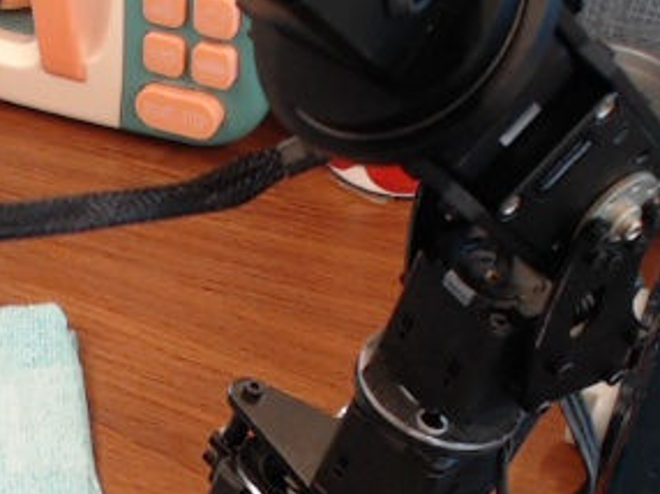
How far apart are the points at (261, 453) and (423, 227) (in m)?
0.089
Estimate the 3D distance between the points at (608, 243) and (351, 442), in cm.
8.8
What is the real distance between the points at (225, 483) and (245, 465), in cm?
0.7
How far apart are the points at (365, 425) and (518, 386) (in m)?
0.043
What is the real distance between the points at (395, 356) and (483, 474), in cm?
4.9
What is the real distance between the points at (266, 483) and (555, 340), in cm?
10.9
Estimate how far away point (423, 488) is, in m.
0.326
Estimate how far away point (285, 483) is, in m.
0.381
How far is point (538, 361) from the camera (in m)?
0.290
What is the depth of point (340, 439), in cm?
34.1
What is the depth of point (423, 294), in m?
0.305
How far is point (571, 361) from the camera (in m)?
0.299
